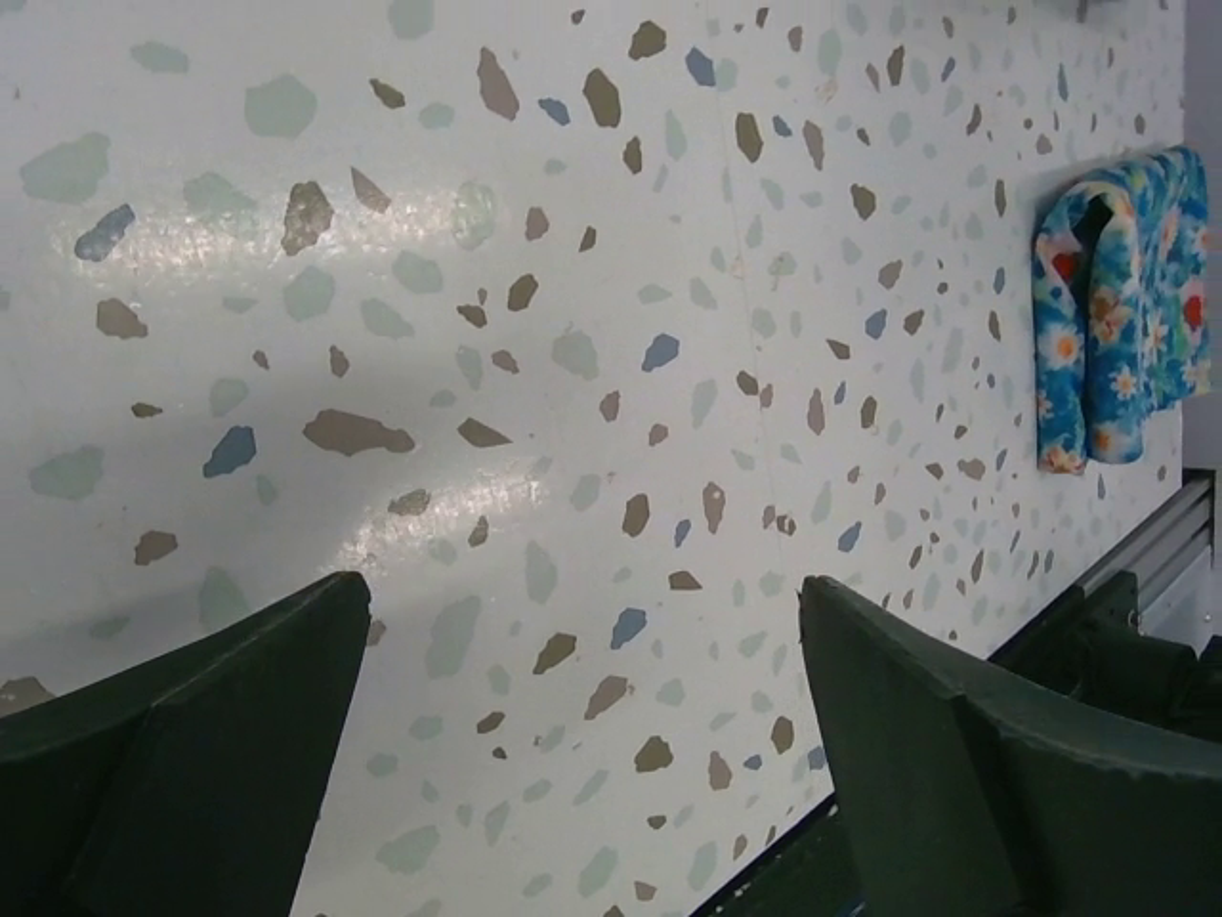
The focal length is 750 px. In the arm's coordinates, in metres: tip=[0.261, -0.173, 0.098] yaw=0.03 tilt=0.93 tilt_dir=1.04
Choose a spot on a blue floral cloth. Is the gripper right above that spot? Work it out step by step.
Blue floral cloth: at (1117, 268)
Where the gripper would land: (412, 520)
Error right in the picture ≈ 0.396 m
Error up in the picture ≈ 0.110 m
Picture right, in the arm's axes = (cos(yaw), sin(yaw)) = (cos(0.03), sin(0.03)) = (1.000, 0.030)
Picture up, in the arm's axes = (-sin(yaw), cos(yaw)) = (-0.030, 1.000)
Move = error right × picture right + error up × picture up = 0.396 × (1.000, 0.030) + 0.110 × (-0.030, 1.000) = (0.393, 0.122) m
Goal = tip + move = (0.261, -0.173) + (0.393, 0.122) = (0.654, -0.051) m
Length of the move = √(0.393² + 0.122²) = 0.412 m
Lined up (within 0.02 m)? 0.412 ≥ 0.02, so no
